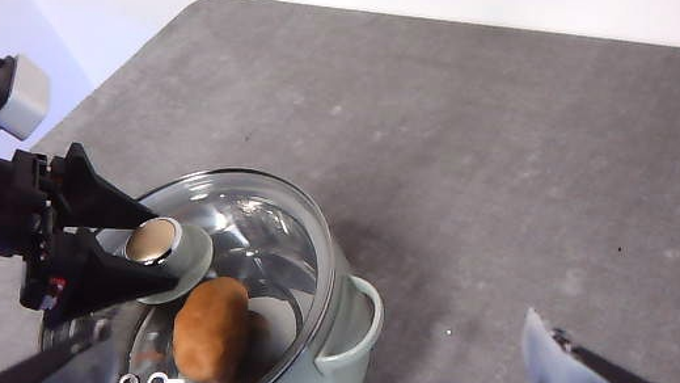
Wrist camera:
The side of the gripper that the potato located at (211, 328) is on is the left.
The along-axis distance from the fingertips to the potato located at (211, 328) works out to 28.9 centimetres.
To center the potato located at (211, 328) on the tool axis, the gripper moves 8.8 centimetres left and 17.3 centimetres down.
